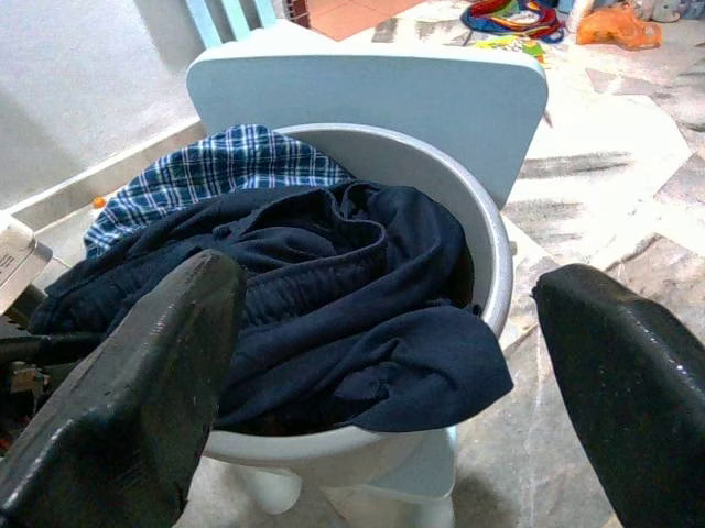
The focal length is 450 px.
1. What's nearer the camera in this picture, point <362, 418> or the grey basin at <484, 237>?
point <362, 418>
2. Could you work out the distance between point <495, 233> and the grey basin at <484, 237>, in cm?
around 1.4 cm
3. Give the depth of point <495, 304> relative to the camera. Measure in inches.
around 12.4 in
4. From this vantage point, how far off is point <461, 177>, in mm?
around 401 mm
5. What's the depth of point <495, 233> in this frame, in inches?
around 14.0 in
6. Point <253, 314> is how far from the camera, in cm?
around 31.0 cm
